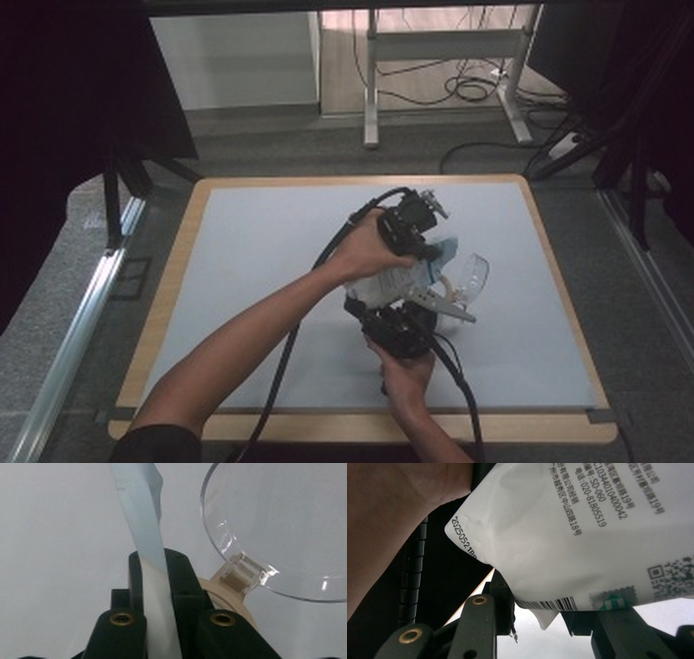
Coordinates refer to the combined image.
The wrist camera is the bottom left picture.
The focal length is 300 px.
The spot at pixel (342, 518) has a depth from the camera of 32 centimetres.
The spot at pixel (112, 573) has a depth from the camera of 26 centimetres.
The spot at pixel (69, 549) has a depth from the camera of 26 centimetres.
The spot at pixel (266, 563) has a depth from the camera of 15 centimetres.
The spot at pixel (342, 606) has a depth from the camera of 28 centimetres.
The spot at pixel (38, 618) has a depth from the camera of 23 centimetres.
